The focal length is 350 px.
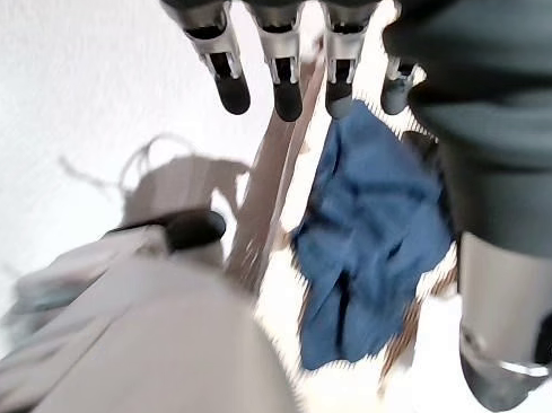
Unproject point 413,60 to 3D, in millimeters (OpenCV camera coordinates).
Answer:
(23, -25, 59)

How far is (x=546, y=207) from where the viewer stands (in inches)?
2.38

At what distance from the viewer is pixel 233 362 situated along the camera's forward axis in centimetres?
13.6

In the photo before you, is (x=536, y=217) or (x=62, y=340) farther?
(x=62, y=340)

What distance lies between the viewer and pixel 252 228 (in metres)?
0.59

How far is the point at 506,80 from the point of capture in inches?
2.01

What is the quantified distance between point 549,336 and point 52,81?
705 mm

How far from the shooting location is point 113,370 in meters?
0.13

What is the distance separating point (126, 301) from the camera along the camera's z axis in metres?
0.17

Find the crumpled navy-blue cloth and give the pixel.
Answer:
[364,234]

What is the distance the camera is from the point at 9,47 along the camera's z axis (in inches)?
22.97

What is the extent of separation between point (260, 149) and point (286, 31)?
470 millimetres

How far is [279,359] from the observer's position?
0.15 m

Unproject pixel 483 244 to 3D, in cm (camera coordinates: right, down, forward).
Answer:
(4.6, 0.8, 7.6)

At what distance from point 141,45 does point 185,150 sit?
0.18 meters

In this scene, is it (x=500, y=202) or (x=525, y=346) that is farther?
(x=525, y=346)

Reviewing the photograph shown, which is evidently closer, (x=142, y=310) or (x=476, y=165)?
(x=476, y=165)
